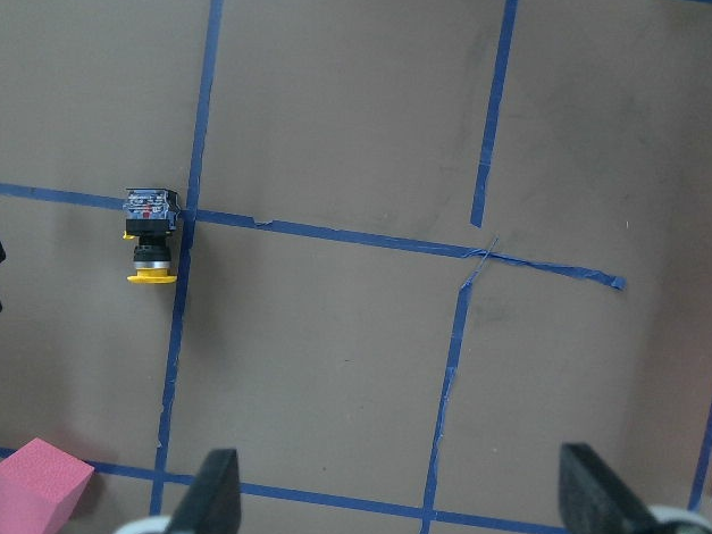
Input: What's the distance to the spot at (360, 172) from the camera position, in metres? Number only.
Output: 0.447
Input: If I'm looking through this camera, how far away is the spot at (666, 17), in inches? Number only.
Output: 17.0
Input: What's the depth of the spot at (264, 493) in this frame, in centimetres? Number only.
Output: 47.3
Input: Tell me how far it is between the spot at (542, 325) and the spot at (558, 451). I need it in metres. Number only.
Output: 0.115
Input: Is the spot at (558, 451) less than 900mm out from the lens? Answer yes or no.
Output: Yes
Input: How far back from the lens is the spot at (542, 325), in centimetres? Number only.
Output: 45.7
